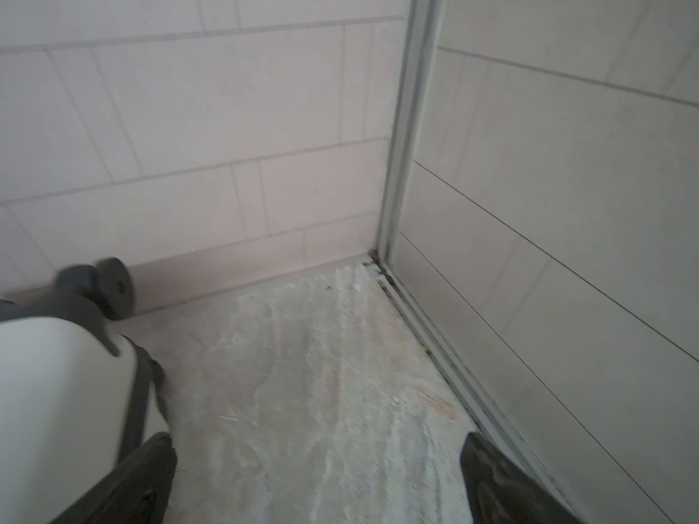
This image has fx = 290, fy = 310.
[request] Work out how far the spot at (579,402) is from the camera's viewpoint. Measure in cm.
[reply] 32.2cm.
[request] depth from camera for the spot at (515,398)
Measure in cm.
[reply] 39.4cm.
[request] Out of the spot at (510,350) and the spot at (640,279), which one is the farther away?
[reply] The spot at (510,350).
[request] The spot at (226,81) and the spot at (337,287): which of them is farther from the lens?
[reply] The spot at (337,287).
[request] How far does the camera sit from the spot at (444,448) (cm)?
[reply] 33.6cm.
